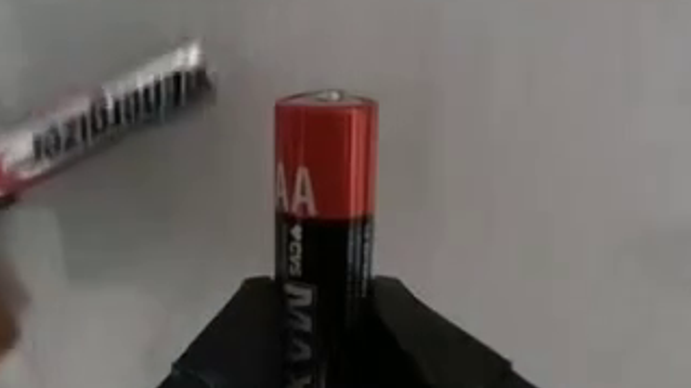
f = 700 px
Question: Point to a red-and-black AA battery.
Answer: (321, 228)

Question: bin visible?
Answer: Nope

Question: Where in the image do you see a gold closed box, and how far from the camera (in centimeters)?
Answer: No gold closed box in view

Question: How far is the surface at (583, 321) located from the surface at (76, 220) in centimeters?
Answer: 10.3 centimetres

